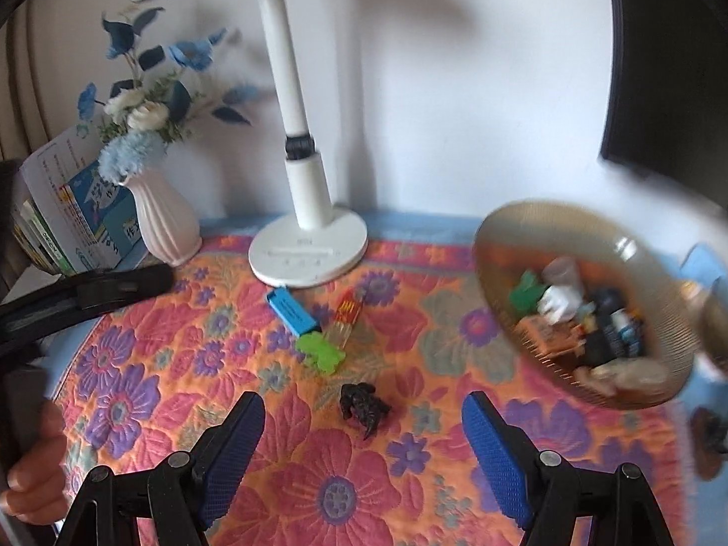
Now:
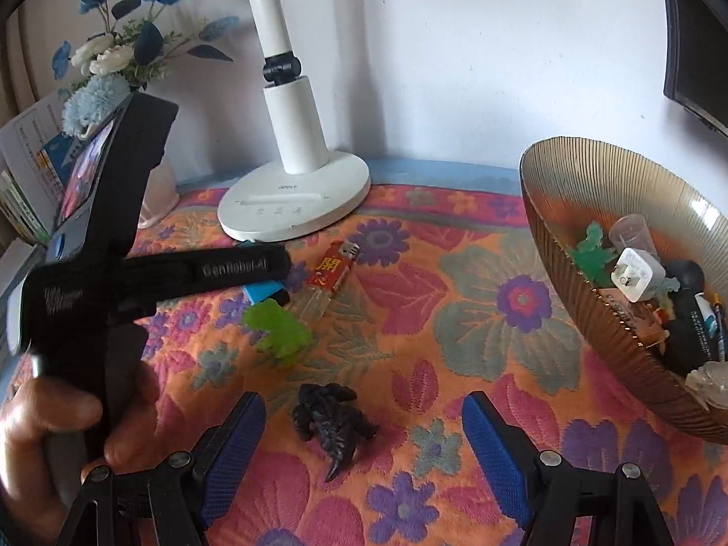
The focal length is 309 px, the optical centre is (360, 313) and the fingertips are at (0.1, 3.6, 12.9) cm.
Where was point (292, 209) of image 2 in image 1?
[312, 261]
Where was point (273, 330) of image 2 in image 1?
[319, 352]
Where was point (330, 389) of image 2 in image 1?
[361, 385]
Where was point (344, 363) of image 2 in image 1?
[364, 371]
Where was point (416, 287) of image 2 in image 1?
[406, 321]
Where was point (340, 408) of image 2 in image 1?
[369, 396]
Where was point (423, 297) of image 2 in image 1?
[411, 327]
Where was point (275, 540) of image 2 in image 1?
[332, 484]
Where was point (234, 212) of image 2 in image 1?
[263, 261]
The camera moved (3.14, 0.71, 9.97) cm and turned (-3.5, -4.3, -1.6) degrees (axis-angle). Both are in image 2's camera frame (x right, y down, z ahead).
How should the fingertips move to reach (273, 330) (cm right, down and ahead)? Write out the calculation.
Match in image 1: (319, 352)
Lens distortion: small
Without the rotation = (319, 352) rotated by (3.5, 4.3, 1.6) degrees = (342, 332)
Parallax in x = 342 - 273 = 69 px
Pixels from centre = 342 - 360 = -18 px
Depth = (focal length * move right - pixels from centre * move ahead) / parallax = (309 * 3.14 - (-18) * 9.97) / 69 = (970.26 - (-179.46)) / 69 = 1149.72 / 69 = 16.7 cm
Right of the camera ≈ -4.9 cm
Down from the camera ≈ 1.0 cm
Offset = (right, down, depth) - fingertips = (-4.9, 1.0, 16.7) - (0.1, 3.6, 12.9) = (-5.0, -2.6, 3.8) cm
Between the fingers? no
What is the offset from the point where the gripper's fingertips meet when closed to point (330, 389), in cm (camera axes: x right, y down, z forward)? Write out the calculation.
Match in image 1: (361, 385)
Lens distortion: small
Without the rotation = (361, 385) rotated by (3.5, 4.3, 1.6) degrees = (382, 366)
Parallax in x = 382 - 330 = 52 px
Pixels from centre = 382 - 360 = 22 px
Depth = (focal length * move right - pixels from centre * move ahead) / parallax = (309 * 3.14 - 22 * 9.97) / 52 = (970.26 - 219.34) / 52 = 750.92 / 52 = 14.4 cm
Right of the camera = (x - centre x) * depth / focal length = (330 - 360) * 14.4 / 309 = -1.4 cm
Down from the camera = (y - centre y) * depth / focal length = (389 - 313) * 14.4 / 309 = 3.5 cm
Offset = (right, down, depth) - fingertips = (-1.4, 3.5, 14.4) - (0.1, 3.6, 12.9) = (-1.5, -0.1, 1.5) cm
Between the fingers? maybe
